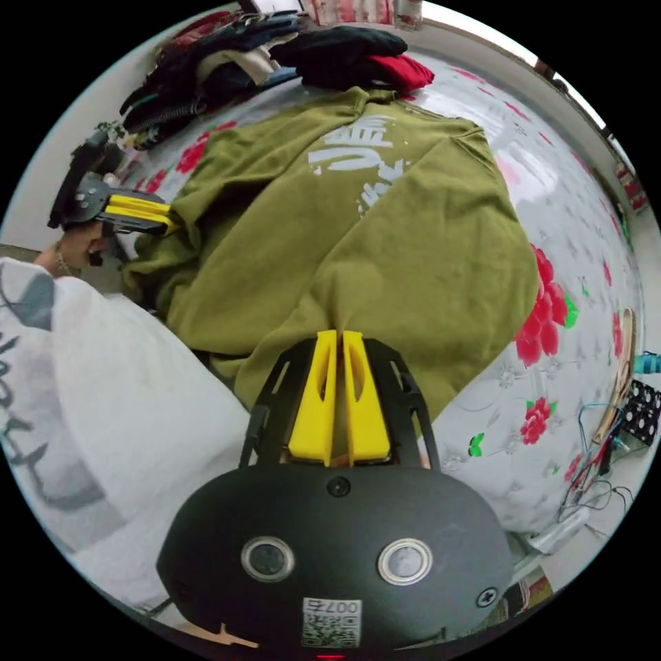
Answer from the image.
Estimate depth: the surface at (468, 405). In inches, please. 8.5 in
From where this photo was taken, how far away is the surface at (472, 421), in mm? 213 mm
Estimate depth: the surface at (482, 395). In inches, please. 8.4 in
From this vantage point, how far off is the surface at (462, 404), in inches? 8.5 in
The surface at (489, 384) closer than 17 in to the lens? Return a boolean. True
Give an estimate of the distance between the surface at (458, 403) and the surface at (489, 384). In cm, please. 5.8 cm
